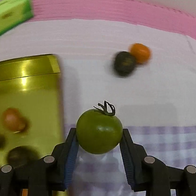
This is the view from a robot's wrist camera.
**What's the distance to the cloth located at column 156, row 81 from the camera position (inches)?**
about 9.3 in

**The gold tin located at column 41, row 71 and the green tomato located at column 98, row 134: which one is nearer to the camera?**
the green tomato

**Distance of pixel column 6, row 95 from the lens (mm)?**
about 203 mm

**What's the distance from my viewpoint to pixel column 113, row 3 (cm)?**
about 34.7 cm

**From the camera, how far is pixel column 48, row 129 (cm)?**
about 18.8 cm

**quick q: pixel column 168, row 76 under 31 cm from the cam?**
yes

